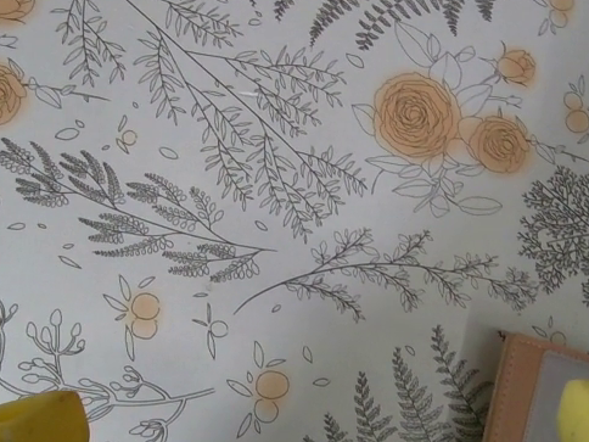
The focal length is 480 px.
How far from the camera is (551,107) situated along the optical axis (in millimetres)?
218

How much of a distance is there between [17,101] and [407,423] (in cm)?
20.2

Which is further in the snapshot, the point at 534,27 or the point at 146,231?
the point at 534,27

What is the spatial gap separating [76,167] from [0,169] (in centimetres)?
2.8

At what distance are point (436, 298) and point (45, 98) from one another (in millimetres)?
179

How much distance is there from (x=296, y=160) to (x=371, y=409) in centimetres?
10.7

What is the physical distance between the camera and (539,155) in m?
0.214

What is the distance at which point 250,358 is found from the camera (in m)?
0.186

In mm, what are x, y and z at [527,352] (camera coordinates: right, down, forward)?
(91, 51, 179)

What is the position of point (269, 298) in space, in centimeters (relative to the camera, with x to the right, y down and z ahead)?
(-1.0, 3.1, 19.0)

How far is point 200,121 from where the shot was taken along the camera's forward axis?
19.8 cm

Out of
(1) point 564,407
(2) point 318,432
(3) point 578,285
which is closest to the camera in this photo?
(1) point 564,407

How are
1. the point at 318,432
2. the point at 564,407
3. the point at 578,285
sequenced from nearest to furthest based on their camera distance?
the point at 564,407
the point at 318,432
the point at 578,285

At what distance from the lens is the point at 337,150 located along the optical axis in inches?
7.99

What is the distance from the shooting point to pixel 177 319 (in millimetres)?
185

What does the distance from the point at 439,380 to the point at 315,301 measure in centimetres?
6.2

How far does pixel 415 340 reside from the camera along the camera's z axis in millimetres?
194

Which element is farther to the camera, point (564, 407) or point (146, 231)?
point (146, 231)

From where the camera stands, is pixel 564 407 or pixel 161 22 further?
pixel 161 22

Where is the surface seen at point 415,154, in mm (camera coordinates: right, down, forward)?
(53, -29, 207)

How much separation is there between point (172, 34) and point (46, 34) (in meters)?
0.049

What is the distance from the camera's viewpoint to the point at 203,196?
0.194 metres

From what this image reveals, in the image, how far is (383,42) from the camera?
0.700 feet
